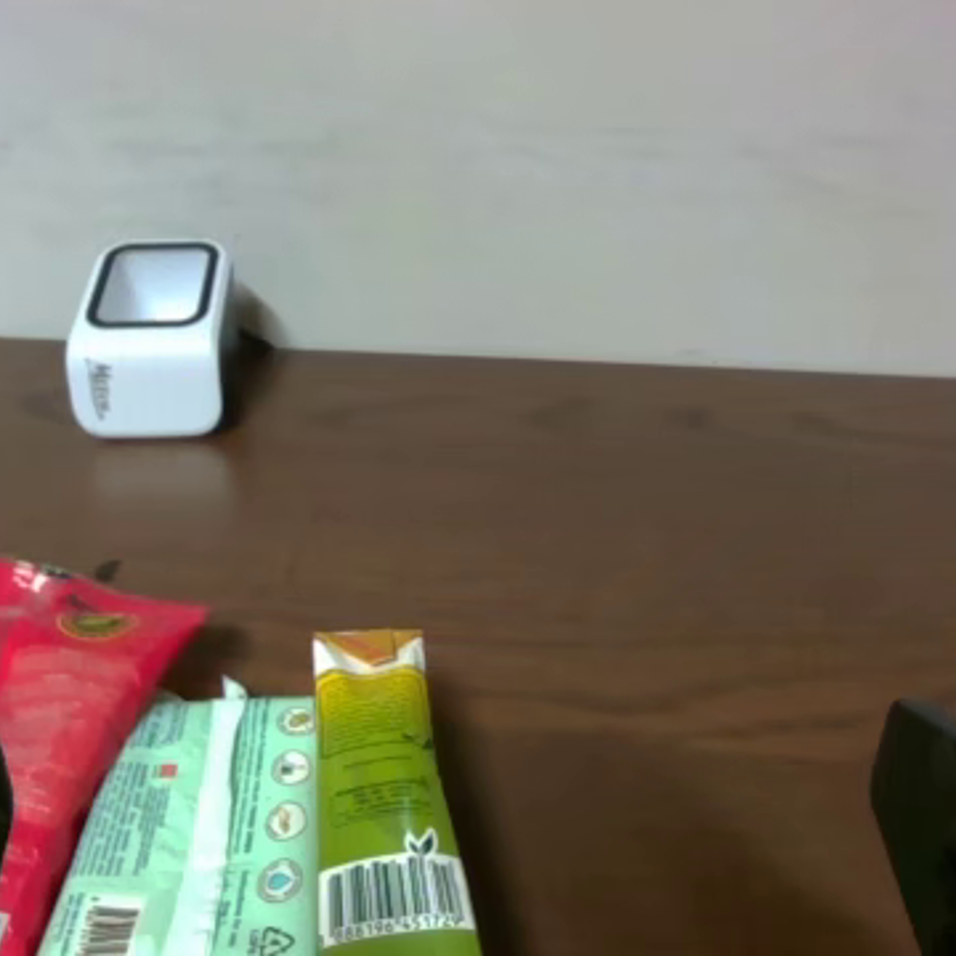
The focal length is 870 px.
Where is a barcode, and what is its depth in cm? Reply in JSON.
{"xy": [389, 893], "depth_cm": 19.9}
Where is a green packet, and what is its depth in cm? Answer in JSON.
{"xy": [195, 864], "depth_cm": 24.7}
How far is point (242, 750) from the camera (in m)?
0.28
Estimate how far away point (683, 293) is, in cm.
58.2
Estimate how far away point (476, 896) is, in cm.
26.3
